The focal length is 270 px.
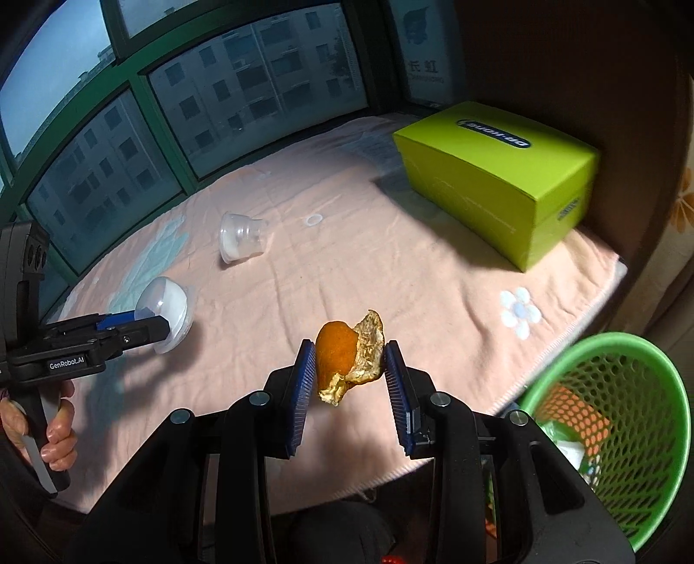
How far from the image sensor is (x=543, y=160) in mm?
169

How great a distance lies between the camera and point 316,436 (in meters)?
0.170

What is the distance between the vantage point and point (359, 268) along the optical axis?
0.273 m

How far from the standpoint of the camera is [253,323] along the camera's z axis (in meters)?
0.261

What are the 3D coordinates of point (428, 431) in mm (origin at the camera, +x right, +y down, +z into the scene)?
(23, 43, 66)

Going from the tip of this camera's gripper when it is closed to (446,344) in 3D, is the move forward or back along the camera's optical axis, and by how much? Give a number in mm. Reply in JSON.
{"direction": "forward", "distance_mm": 64}

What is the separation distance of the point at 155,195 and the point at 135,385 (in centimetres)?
61.1

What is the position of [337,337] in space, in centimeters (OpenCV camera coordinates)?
(-0.6, 2.7, 12.4)

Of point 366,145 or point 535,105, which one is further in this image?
point 366,145

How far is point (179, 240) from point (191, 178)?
278 millimetres

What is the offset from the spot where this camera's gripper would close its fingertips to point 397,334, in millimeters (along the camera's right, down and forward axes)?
(38, 7, 82)

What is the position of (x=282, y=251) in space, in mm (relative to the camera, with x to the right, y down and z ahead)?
(-84, -36, 328)

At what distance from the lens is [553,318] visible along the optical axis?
0.576 ft

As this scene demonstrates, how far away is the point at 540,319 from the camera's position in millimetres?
180

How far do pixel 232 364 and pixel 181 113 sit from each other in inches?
26.58

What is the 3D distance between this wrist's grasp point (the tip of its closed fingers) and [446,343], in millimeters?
99

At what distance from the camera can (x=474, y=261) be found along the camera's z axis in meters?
0.239

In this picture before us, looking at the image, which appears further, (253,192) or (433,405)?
(253,192)

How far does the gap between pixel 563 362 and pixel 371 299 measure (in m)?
0.200

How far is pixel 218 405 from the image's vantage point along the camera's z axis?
0.204 m

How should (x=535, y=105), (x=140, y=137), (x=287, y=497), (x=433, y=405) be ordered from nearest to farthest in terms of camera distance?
(x=433, y=405) → (x=287, y=497) → (x=535, y=105) → (x=140, y=137)

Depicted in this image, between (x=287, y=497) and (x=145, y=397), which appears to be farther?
(x=145, y=397)

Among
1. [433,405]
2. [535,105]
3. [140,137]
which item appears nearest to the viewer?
[433,405]

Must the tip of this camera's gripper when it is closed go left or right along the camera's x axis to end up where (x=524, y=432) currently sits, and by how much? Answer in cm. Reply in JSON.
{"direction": "right", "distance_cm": 4.7}

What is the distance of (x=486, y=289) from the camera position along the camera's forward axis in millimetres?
214

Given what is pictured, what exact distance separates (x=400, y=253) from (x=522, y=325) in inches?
5.56

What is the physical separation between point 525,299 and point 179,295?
0.959 feet
